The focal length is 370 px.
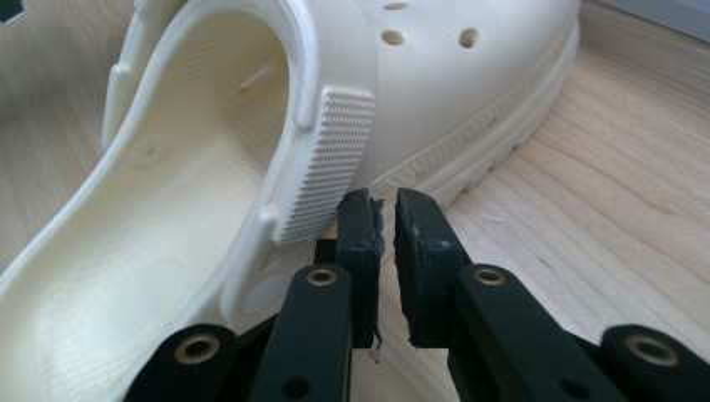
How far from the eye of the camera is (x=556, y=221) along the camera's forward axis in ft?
0.474

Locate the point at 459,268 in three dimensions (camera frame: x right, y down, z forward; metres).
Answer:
(0.021, 0.014, 0.073)

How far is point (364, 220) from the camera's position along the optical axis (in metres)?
0.083

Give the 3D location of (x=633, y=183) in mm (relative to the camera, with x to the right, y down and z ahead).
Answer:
(112, -7, 145)

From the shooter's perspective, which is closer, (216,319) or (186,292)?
(216,319)

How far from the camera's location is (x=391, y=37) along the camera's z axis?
98 mm

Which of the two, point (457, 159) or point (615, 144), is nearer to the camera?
point (457, 159)

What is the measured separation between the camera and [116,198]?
0.463 ft

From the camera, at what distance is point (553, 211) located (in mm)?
147

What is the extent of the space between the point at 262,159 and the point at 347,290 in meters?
0.104

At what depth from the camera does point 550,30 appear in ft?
0.445

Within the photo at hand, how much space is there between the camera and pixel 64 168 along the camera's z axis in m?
0.216

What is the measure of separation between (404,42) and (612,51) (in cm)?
13.7

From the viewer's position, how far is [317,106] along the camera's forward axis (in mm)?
71

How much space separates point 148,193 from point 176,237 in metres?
0.022

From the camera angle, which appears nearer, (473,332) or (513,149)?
(473,332)

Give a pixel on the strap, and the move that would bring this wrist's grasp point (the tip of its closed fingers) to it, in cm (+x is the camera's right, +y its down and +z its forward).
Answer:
[330,158], offset (-1.4, -1.6, -3.3)

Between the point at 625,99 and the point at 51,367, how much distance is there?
259 millimetres
